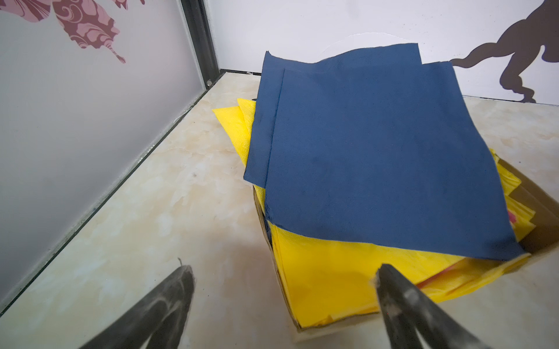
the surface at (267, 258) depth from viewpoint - 17.2 cm
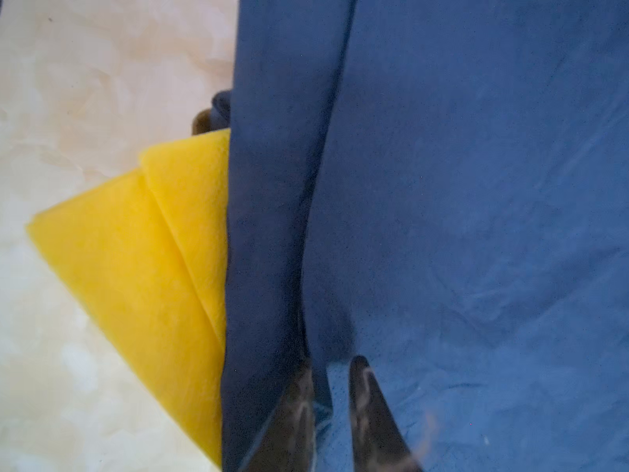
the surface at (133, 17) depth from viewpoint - 12.6 cm
